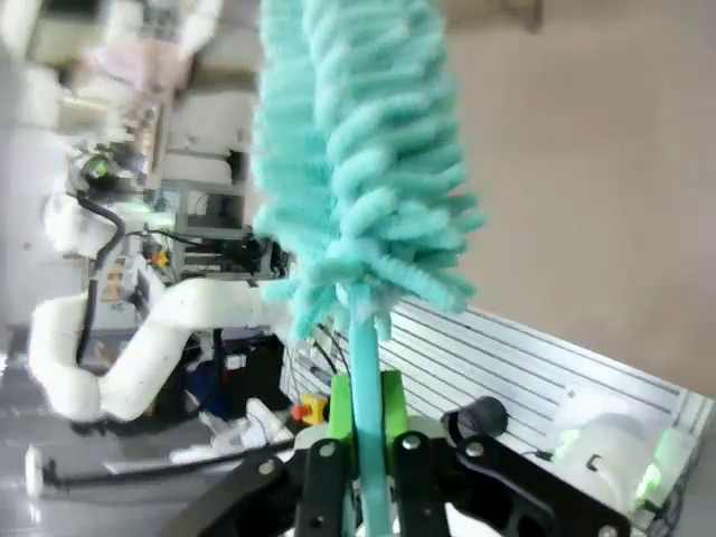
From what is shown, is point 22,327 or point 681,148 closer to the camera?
point 681,148

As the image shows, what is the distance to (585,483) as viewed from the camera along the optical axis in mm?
365

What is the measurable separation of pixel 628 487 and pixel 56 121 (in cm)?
640.7

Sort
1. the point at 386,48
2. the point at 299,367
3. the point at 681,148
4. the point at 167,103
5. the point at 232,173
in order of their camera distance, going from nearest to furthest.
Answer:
1. the point at 386,48
2. the point at 681,148
3. the point at 299,367
4. the point at 167,103
5. the point at 232,173

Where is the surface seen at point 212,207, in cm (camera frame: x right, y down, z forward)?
(-110.8, -51.7, 289.4)

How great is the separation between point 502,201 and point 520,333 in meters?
0.247

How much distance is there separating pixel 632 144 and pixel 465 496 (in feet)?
1.429

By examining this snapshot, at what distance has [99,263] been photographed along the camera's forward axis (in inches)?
32.21

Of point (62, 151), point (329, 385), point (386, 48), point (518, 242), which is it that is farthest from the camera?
point (62, 151)

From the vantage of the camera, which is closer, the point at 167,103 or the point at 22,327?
the point at 167,103

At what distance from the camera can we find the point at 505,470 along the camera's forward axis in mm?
86

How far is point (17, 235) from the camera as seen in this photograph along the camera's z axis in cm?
425.8

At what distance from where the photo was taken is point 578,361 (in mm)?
546

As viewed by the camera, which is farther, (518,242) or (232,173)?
(232,173)

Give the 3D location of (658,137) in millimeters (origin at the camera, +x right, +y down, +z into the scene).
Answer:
(326, -151, 334)

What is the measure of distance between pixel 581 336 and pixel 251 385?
7.066ft

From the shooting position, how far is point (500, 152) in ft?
1.628

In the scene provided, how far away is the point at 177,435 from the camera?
368.1cm

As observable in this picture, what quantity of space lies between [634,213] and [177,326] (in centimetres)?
83.1

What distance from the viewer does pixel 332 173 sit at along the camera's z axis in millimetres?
117

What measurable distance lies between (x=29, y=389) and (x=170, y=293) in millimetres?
4535

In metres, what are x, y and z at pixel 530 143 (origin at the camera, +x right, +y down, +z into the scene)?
(0.219, -0.167, 0.461)

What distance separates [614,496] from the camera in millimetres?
337
